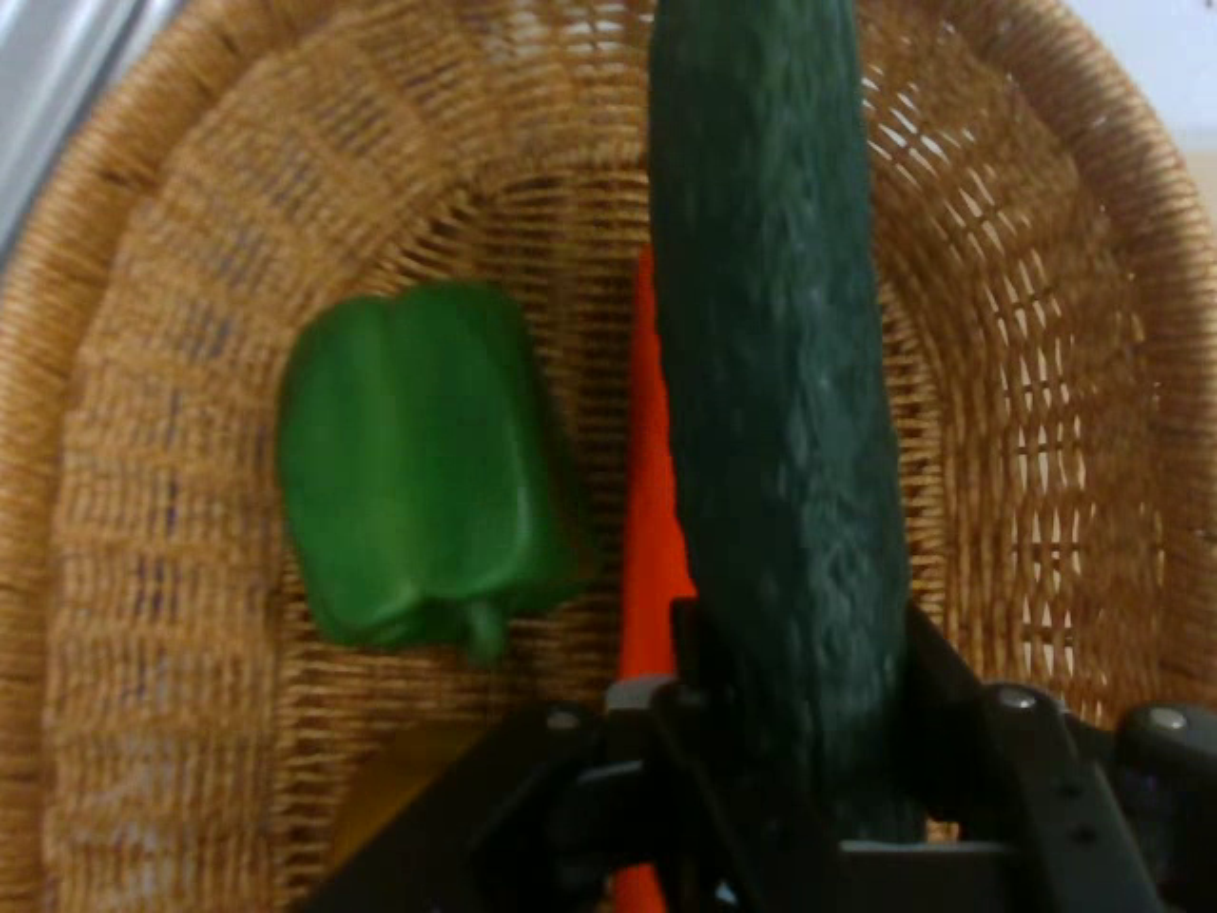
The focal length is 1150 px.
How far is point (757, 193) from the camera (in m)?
0.141
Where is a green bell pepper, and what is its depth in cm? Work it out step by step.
Pixel: (424, 468)
Endpoints: (387, 297), (466, 653)
Size in pixels = √((466 − 387)² + (653 − 297)²) = 365 px
Physical size ≈ 9.0 cm
Distance = focal length × physical size ÷ size in pixels = 1150 × 9.0 ÷ 365 = 28.4 cm
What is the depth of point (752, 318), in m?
0.142
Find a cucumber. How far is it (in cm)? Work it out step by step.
Pixel: (780, 381)
Endpoints: (670, 406), (884, 385)
Size in pixels = √((884 − 670)² + (406 − 385)²) = 215 px
Physical size ≈ 2.8 cm
Distance = focal length × physical size ÷ size in pixels = 1150 × 2.8 ÷ 215 = 15.0 cm
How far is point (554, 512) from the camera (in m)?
0.269
